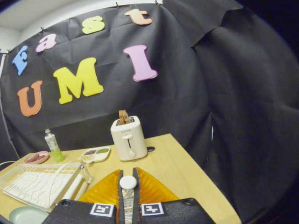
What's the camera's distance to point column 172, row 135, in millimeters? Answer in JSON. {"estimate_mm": 739}
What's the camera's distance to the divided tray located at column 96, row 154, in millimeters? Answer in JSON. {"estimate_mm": 534}
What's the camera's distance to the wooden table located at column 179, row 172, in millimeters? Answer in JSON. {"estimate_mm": 330}
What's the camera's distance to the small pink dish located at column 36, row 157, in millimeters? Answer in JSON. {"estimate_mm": 476}
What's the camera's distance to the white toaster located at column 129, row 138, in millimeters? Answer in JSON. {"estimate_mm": 437}
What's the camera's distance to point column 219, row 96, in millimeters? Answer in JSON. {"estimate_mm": 635}
